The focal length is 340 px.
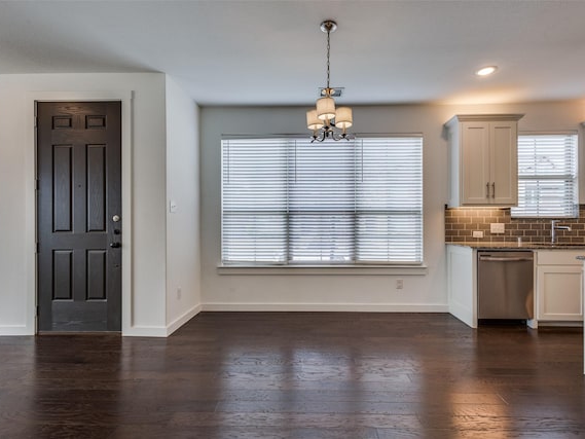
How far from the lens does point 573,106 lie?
13.6 ft

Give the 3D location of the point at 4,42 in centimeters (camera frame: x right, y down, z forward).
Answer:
(-243, -149, 297)

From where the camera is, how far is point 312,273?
14.5 feet

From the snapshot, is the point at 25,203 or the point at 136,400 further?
the point at 25,203

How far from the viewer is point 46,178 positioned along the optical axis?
141 inches

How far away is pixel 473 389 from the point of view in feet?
7.48

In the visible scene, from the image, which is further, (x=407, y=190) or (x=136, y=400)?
(x=407, y=190)

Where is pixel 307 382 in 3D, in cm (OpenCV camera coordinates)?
(11, 116, 242)

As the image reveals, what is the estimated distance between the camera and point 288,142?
14.6 feet

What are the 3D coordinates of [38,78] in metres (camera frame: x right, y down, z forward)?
(-2.59, -1.44, 3.58)

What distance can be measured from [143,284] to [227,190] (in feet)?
5.25

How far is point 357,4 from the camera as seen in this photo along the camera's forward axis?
7.54ft

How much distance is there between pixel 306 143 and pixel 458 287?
2602mm

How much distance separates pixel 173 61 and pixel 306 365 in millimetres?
2955

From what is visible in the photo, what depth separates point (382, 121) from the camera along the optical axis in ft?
14.3

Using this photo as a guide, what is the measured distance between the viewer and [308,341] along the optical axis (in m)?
3.27

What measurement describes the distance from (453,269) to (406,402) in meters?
2.46

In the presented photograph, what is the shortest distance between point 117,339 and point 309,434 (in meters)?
2.37

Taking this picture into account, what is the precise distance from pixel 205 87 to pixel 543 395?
13.4ft

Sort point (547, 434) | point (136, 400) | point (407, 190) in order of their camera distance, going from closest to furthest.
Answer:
point (547, 434), point (136, 400), point (407, 190)

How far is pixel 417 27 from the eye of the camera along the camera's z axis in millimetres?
2547

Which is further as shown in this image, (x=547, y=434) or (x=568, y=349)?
(x=568, y=349)

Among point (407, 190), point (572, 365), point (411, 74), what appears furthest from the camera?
point (407, 190)
